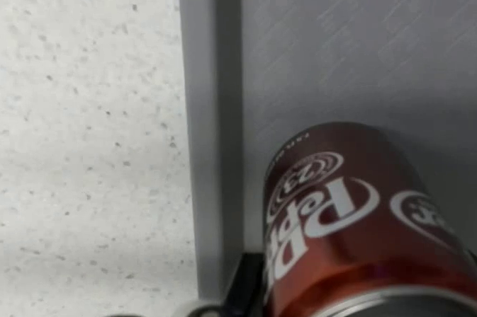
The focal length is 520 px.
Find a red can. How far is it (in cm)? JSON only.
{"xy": [383, 306], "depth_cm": 11.7}
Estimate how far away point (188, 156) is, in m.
0.21
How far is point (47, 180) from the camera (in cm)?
21.7
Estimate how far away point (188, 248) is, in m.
0.23
